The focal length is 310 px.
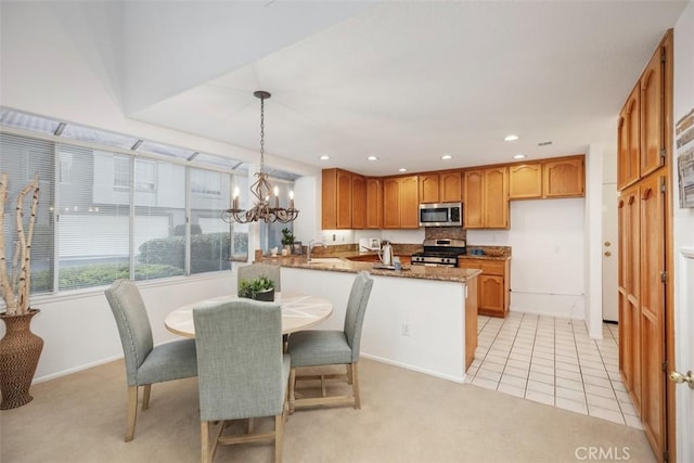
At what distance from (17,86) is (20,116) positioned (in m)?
0.32

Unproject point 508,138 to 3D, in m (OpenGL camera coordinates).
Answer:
(1.78, 1.03, -3.47)

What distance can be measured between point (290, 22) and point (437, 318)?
8.25 feet

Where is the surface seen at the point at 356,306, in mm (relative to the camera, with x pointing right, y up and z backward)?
(68, -554, -2326)

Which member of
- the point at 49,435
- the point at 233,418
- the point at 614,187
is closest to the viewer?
the point at 233,418

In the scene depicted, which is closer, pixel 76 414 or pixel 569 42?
pixel 569 42

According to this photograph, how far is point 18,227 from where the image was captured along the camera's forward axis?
2379 millimetres

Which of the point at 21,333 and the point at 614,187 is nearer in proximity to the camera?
the point at 21,333

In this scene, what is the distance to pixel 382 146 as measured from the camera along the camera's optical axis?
12.8ft

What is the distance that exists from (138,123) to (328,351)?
9.14 feet

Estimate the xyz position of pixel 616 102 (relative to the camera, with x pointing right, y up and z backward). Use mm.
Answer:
(2112, 1012, -2463)

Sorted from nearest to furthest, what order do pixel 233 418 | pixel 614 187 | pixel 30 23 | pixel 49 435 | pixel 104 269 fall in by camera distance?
pixel 233 418, pixel 49 435, pixel 30 23, pixel 104 269, pixel 614 187

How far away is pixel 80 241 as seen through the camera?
300cm

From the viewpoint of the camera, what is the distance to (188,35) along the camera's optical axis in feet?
7.86

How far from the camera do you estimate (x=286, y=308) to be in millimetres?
2389

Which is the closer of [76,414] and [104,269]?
[76,414]

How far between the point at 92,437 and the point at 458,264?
179 inches

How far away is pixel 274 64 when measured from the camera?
1.95 m

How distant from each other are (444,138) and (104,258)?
3.77 meters

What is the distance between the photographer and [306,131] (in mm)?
3303

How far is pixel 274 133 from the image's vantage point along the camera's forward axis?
3.40 meters

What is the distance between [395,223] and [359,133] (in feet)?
9.12

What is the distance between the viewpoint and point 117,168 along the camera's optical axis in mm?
3260
